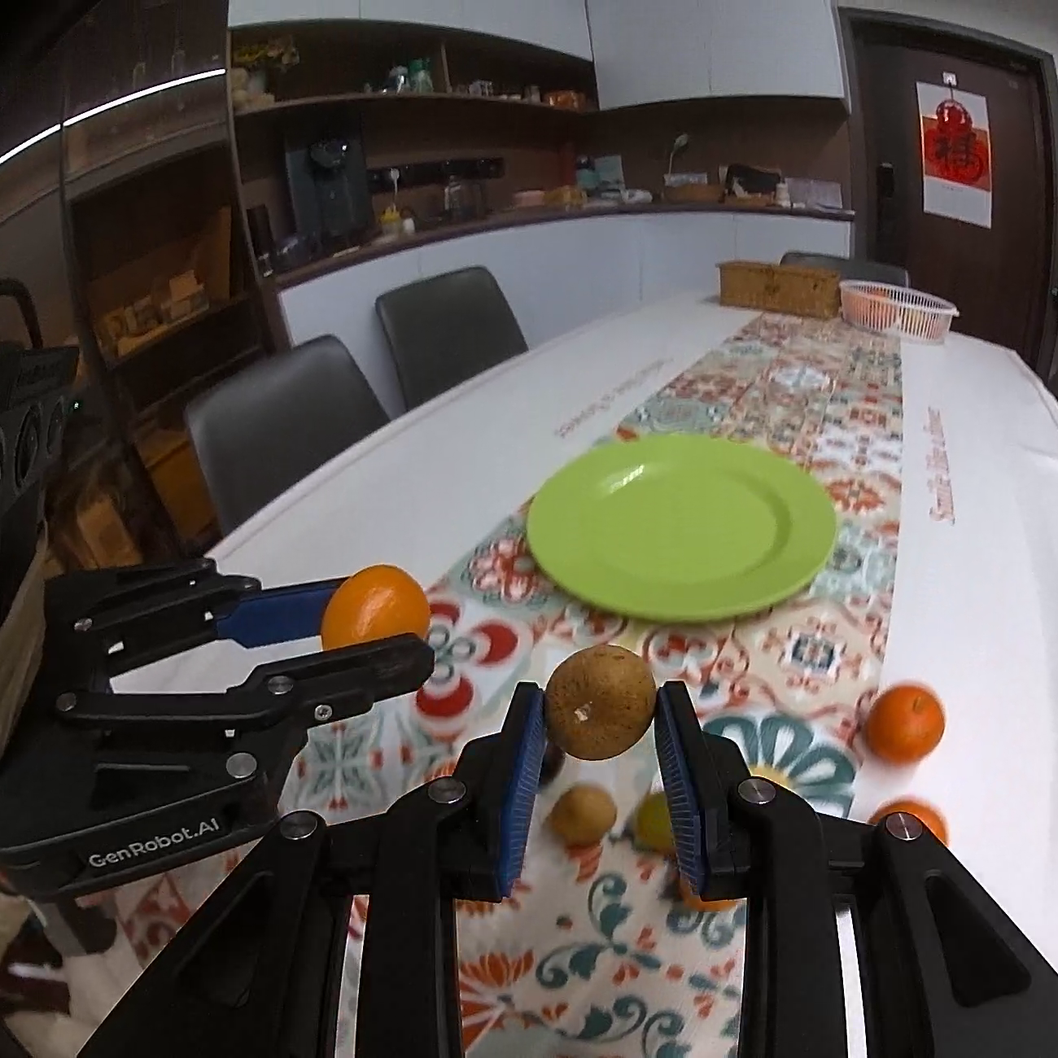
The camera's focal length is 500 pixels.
Query: To start with the leftmost of the two items in the image, which should the arm pick up, the orange at x=904, y=723 or the brown round fruit at x=601, y=702?
Result: The brown round fruit
Query: In standard pixel coordinates, does the orange at x=904, y=723 have a smaller x-coordinate than the brown round fruit at x=601, y=702?
Result: No
Query: If they were matching objects, which would take up fewer pixels in this wrist-camera shot, the orange at x=904, y=723 or the brown round fruit at x=601, y=702?
Result: The orange
